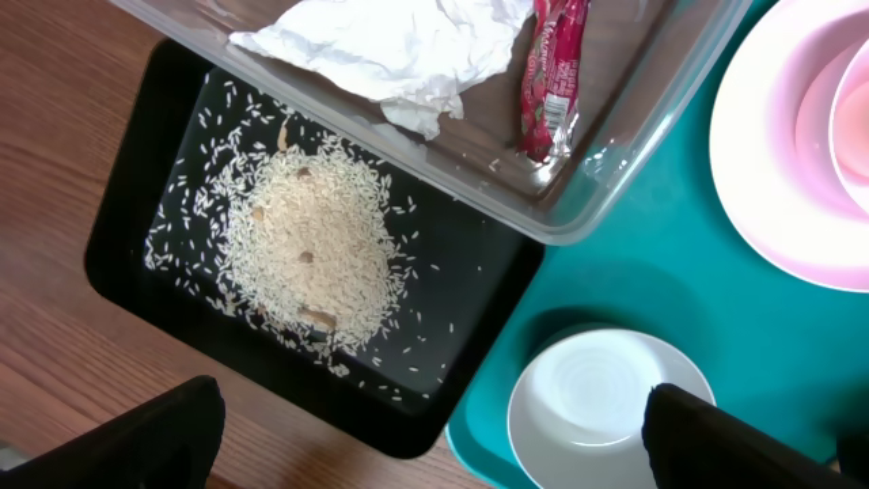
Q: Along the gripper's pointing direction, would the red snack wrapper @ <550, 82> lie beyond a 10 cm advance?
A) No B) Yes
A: B) Yes
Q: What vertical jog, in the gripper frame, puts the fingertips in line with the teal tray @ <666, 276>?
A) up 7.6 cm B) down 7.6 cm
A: B) down 7.6 cm
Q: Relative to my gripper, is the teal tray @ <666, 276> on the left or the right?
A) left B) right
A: B) right
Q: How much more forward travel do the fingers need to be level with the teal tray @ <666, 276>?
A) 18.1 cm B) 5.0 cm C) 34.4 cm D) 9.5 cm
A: A) 18.1 cm
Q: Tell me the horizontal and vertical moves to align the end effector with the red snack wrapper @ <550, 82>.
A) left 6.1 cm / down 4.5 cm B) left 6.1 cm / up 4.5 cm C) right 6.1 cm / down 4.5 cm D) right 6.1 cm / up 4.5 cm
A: D) right 6.1 cm / up 4.5 cm
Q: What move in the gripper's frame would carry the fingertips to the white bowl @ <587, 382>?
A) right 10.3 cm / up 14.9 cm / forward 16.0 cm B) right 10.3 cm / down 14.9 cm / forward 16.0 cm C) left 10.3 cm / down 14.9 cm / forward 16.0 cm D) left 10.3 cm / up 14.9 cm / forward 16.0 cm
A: B) right 10.3 cm / down 14.9 cm / forward 16.0 cm
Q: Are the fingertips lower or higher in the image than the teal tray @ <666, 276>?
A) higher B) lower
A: B) lower
